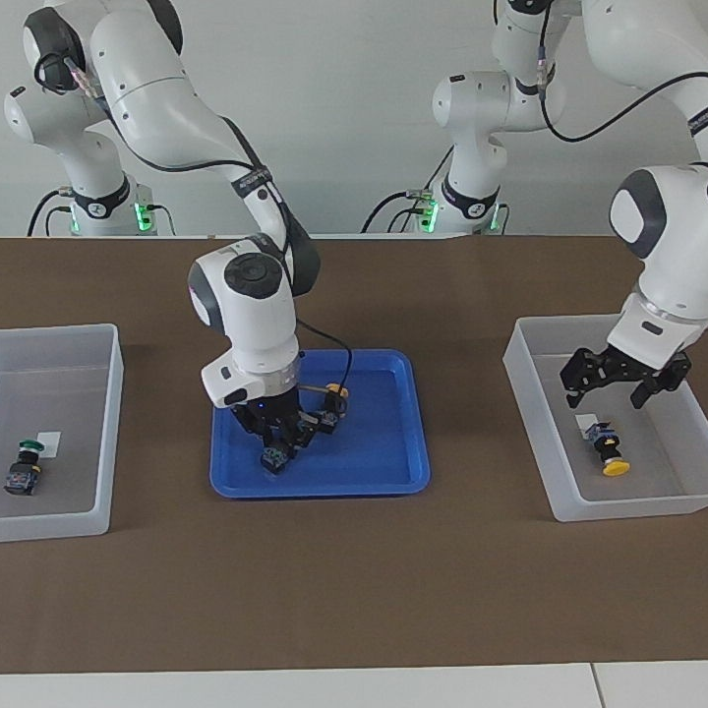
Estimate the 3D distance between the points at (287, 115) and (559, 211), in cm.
100.0
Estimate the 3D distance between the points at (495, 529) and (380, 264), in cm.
55.6
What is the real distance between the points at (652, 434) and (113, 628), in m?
0.884
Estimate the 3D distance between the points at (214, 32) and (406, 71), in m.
0.515
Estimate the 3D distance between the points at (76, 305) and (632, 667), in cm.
104.5
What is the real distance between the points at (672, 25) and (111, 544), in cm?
96.7
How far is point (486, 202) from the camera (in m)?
1.307
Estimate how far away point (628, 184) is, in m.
0.687
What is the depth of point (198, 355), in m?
1.073
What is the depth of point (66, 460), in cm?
94.2
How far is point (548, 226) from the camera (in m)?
2.113
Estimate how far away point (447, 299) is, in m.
1.160
